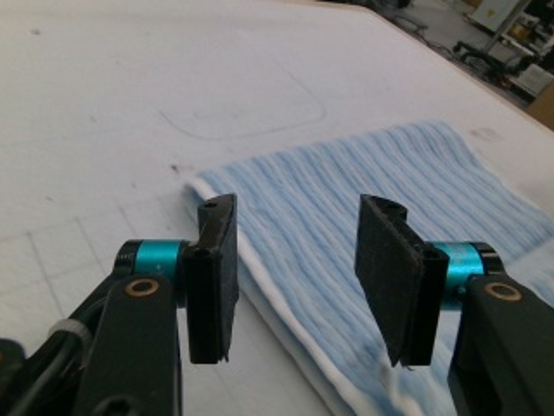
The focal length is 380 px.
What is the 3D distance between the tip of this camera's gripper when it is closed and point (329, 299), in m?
0.082

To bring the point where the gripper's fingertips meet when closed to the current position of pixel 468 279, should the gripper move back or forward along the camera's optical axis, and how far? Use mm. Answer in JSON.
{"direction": "back", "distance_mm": 36}

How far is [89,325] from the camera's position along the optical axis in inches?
2.53

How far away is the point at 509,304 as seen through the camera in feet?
0.213

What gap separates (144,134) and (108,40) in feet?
0.368

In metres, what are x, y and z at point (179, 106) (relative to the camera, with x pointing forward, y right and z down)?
(0.251, -0.066, -0.068)

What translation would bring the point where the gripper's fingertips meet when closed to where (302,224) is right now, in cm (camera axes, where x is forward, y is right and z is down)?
(10.0, 0.9, 0.2)

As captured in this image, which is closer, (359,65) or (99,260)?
(99,260)

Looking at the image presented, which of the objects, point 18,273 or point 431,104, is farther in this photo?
point 431,104

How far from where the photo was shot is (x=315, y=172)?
252 millimetres

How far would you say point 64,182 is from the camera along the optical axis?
175mm

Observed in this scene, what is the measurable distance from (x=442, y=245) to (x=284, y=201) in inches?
5.62

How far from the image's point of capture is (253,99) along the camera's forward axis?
0.292m

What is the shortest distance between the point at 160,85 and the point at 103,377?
0.246m

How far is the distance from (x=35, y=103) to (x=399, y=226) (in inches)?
8.34

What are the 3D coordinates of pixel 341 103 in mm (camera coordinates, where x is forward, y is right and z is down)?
(341, 58, -95)

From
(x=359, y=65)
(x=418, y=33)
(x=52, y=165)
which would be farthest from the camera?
(x=418, y=33)

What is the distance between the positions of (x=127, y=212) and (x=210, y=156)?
6.7cm

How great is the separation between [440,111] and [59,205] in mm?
385

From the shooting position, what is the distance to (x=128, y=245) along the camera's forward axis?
0.080 metres

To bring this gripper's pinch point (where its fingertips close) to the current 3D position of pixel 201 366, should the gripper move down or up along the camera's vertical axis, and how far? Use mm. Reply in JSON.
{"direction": "down", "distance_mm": 52}

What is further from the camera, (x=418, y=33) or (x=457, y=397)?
(x=418, y=33)

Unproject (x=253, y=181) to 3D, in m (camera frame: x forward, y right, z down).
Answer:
(0.224, -0.014, -0.016)

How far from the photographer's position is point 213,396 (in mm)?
135

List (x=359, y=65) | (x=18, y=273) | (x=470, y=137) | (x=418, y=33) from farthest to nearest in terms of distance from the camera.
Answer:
1. (x=418, y=33)
2. (x=359, y=65)
3. (x=470, y=137)
4. (x=18, y=273)

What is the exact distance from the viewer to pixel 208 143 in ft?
0.771

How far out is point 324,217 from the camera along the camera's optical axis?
224 millimetres
